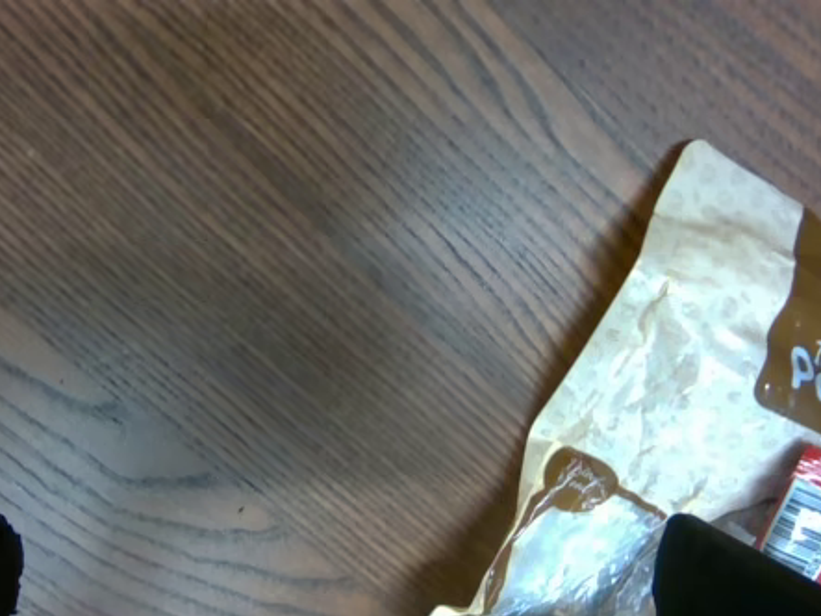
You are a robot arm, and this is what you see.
- the snack pouch near (747, 360) side-to-side offset from the gripper axis (mm; count right as positive): +119
- the snack pouch near (747, 360) offset from the fingertips along pointing direction (mm): 78
